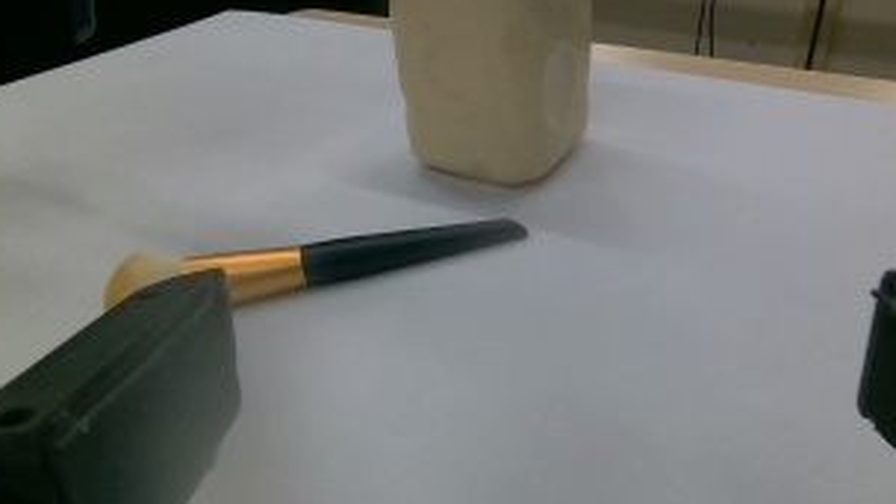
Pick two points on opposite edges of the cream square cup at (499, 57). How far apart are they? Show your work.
Real size ≈ 9.5 cm
Opposite edges: (396, 57), (588, 57)
Size in pixels = 588 - 396 = 192 px
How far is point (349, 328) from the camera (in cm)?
24.8
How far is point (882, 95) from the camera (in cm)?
44.5
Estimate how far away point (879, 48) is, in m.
1.319
